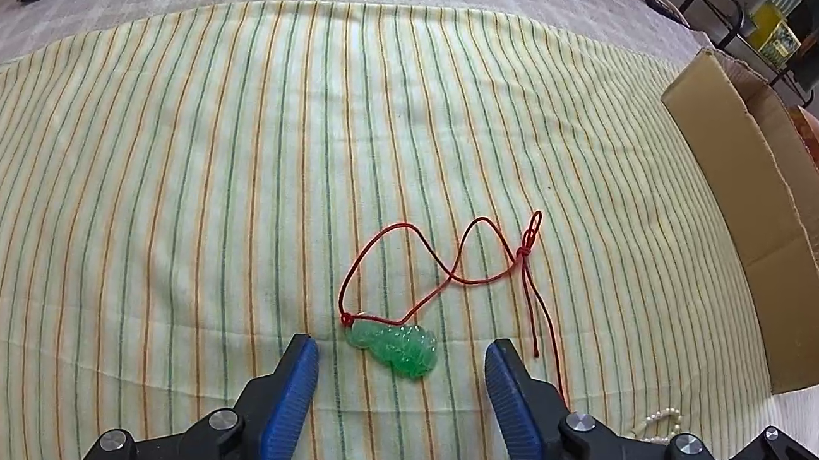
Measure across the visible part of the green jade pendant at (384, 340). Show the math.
Actual span ≈ 3.0 cm
Opposite edges: (351, 326), (435, 361)
Span in the image = √((435 − 351)² + (361 − 326)²) = 91 px
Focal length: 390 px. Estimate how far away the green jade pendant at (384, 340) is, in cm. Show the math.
Depth = focal length × actual span ÷ span in the image = 390 × 3.0 ÷ 91 = 12.9 cm
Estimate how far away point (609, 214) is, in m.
0.172
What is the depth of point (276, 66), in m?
0.161
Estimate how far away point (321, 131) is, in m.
0.151
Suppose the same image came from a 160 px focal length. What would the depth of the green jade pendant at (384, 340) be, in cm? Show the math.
Depth = focal length × actual span ÷ span in the image = 160 × 3.0 ÷ 91 = 5.3 cm
